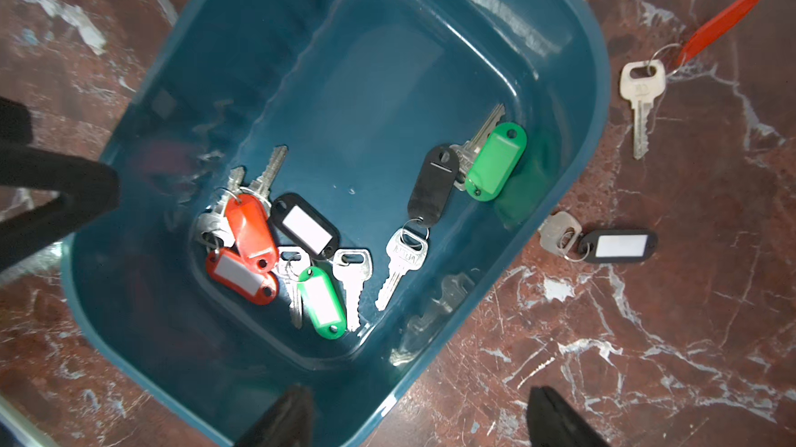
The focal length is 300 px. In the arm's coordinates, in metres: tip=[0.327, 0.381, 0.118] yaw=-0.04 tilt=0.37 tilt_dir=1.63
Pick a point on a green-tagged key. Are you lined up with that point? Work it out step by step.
Green-tagged key: at (502, 151)
Where the gripper would land: (424, 329)
Offset right in the picture ≈ 0.045 m
Offset up in the picture ≈ 0.083 m
Picture right, in the arm's axes = (cos(yaw), sin(yaw)) = (cos(-0.04), sin(-0.04)) = (0.999, -0.040)
Picture up, in the arm's axes = (-sin(yaw), cos(yaw)) = (0.040, 0.999)
Move = offset right × picture right + offset up × picture up = 0.045 × (0.999, -0.040) + 0.083 × (0.040, 0.999) = (0.048, 0.081) m
Goal = tip + move = (0.327, 0.381) + (0.048, 0.081) = (0.375, 0.462) m
Length of the move = √(0.048² + 0.081²) = 0.094 m
Lined up (within 0.02 m)? 0.094 ≥ 0.02, so no
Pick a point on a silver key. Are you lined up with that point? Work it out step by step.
Silver key: at (406, 257)
Where the gripper would land: (424, 329)
Offset right in the picture ≈ -0.013 m
Offset up in the picture ≈ 0.022 m
Picture right, in the arm's axes = (cos(yaw), sin(yaw)) = (cos(-0.04), sin(-0.04)) = (0.999, -0.040)
Picture up, in the arm's axes = (-sin(yaw), cos(yaw)) = (0.040, 0.999)
Move = offset right × picture right + offset up × picture up = -0.013 × (0.999, -0.040) + 0.022 × (0.040, 0.999) = (-0.012, 0.022) m
Goal = tip + move = (0.327, 0.381) + (-0.012, 0.022) = (0.315, 0.403) m
Length of the move = √((-0.012)² + 0.022²) = 0.025 m
Lined up (within 0.02 m)? 0.025 ≥ 0.02, so no
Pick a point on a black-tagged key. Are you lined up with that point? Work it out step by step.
Black-tagged key: at (435, 178)
Where the gripper would land: (424, 329)
Offset right in the picture ≈ 0.005 m
Offset up in the picture ≈ 0.068 m
Picture right, in the arm's axes = (cos(yaw), sin(yaw)) = (cos(-0.04), sin(-0.04)) = (0.999, -0.040)
Picture up, in the arm's axes = (-sin(yaw), cos(yaw)) = (0.040, 0.999)
Move = offset right × picture right + offset up × picture up = 0.005 × (0.999, -0.040) + 0.068 × (0.040, 0.999) = (0.008, 0.068) m
Goal = tip + move = (0.327, 0.381) + (0.008, 0.068) = (0.335, 0.449) m
Length of the move = √(0.008² + 0.068²) = 0.068 m
Lined up (within 0.02 m)? 0.068 ≥ 0.02, so no
